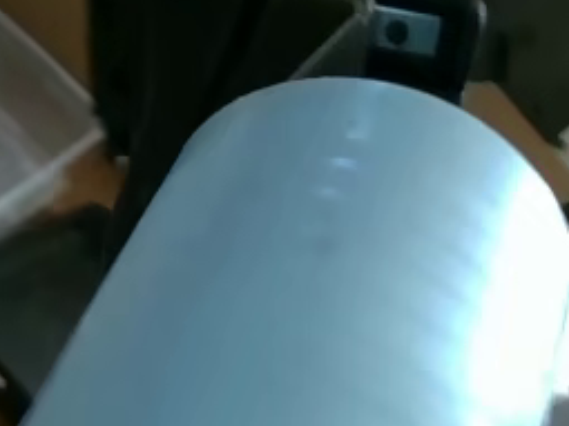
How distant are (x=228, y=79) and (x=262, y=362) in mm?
93

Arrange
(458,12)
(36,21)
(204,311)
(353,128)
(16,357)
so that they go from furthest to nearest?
(36,21) > (16,357) > (458,12) > (353,128) > (204,311)

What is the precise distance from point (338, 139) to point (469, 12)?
9.6 centimetres

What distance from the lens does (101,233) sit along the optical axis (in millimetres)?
784

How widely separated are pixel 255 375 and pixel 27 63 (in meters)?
0.773

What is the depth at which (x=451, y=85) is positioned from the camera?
0.631ft

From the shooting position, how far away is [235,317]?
0.083 m

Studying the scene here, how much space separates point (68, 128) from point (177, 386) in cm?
75.5

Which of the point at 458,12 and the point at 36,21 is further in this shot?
the point at 36,21

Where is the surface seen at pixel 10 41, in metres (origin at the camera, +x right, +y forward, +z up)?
(-0.291, 0.777, 0.181)

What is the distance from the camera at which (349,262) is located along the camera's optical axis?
0.090 m

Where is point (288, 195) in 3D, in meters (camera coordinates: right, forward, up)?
(0.001, 0.097, 0.002)

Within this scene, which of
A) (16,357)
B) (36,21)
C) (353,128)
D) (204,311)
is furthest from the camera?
(36,21)

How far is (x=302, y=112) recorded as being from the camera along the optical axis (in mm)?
109

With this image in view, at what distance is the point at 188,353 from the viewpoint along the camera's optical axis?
0.263 feet

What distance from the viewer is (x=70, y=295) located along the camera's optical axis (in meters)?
0.695

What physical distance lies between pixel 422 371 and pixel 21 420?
21.10 inches

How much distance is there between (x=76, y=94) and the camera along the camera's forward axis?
2.548 feet

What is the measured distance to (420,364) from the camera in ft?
0.279

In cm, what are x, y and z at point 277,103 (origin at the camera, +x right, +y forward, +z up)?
(-0.1, 11.1, 1.6)

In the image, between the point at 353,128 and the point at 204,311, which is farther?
the point at 353,128

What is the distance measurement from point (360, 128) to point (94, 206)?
2.345 feet

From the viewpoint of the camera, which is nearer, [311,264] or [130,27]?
[311,264]
